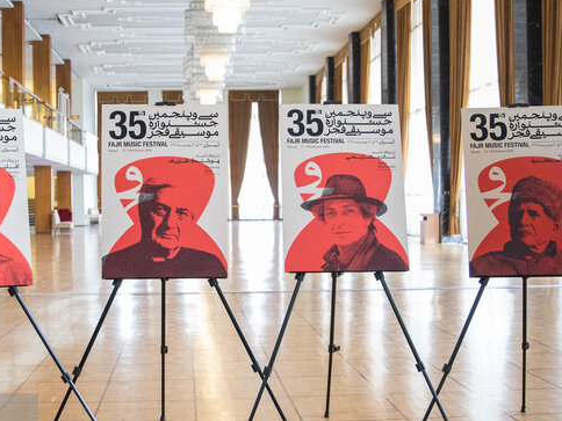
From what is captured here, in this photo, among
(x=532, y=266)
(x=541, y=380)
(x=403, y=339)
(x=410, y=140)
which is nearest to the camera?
(x=532, y=266)

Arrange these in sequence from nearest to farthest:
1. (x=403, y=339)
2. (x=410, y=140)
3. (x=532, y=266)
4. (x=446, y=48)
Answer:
(x=532, y=266), (x=403, y=339), (x=446, y=48), (x=410, y=140)

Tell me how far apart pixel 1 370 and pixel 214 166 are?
7.47 feet

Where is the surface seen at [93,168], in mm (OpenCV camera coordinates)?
(-6861, -1529, 27348)

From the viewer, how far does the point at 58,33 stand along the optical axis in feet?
67.4

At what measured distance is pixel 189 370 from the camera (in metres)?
4.54

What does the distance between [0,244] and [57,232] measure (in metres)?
20.4

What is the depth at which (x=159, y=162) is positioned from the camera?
10.1ft

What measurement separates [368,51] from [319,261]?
18685mm

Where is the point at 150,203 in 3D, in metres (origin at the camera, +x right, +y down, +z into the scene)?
(-0.53, -0.03, 3.04)

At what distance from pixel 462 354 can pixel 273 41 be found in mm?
18085

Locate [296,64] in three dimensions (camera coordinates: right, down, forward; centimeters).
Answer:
(48, -484, 2542)

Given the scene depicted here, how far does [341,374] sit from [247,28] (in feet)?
55.4

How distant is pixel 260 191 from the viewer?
2971 centimetres

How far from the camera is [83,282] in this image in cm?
918

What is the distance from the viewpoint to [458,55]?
14.7 m

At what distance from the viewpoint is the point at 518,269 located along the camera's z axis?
11.2 feet

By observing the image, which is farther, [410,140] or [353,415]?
[410,140]

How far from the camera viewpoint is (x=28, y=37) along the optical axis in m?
20.4

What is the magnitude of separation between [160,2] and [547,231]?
15.5m

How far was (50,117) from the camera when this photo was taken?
777 inches

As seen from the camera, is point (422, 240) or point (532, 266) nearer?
point (532, 266)

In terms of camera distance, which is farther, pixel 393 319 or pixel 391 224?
pixel 393 319
